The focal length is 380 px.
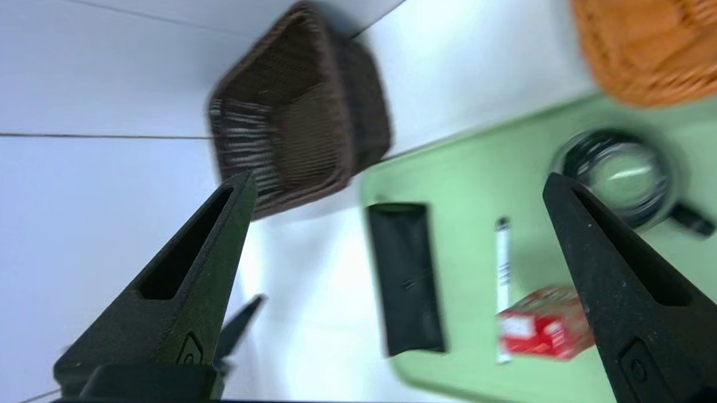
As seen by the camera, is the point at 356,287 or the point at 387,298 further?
the point at 356,287

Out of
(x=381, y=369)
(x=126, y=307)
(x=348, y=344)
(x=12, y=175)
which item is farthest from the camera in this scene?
(x=12, y=175)

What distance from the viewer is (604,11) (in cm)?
21.2

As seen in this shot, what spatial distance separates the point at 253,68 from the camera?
1.577ft

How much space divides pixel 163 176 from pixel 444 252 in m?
0.59

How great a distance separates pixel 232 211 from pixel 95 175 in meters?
0.71

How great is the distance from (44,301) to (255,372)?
39.0 cm

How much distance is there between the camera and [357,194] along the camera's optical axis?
50.2 centimetres

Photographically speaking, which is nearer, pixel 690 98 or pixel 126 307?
pixel 126 307

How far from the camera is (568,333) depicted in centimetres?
23.4

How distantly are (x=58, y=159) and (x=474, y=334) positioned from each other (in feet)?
2.28

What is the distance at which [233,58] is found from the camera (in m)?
0.49

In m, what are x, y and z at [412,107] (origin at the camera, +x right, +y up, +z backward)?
(0.060, 0.104, -0.423)

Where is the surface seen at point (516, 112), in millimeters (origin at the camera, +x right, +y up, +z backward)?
(140, 79, -333)

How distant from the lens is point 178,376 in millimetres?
56

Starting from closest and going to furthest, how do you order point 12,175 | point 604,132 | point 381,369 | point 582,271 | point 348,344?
point 582,271 → point 604,132 → point 381,369 → point 348,344 → point 12,175

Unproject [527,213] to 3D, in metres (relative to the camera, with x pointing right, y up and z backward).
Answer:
(0.150, -0.010, -0.332)

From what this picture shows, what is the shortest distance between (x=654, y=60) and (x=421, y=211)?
0.782ft

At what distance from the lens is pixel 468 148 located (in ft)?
1.22

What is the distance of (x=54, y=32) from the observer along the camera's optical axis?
37.7 cm

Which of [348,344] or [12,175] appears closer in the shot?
[348,344]

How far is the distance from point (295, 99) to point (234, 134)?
111mm

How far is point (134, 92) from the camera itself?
1.748 ft
